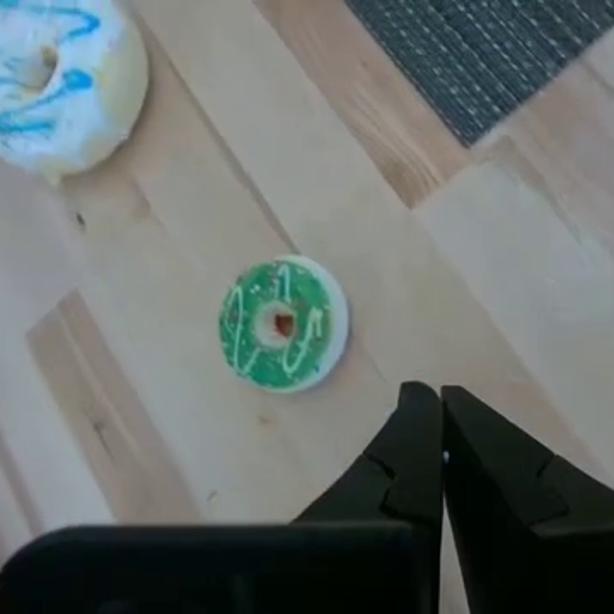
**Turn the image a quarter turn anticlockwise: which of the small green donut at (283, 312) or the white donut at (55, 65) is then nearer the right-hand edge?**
The small green donut

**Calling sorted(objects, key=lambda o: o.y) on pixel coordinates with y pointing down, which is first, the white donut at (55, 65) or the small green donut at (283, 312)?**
The white donut

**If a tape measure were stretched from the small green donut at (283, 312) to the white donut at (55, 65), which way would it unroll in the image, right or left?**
Left

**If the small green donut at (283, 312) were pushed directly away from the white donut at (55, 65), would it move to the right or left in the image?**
Right

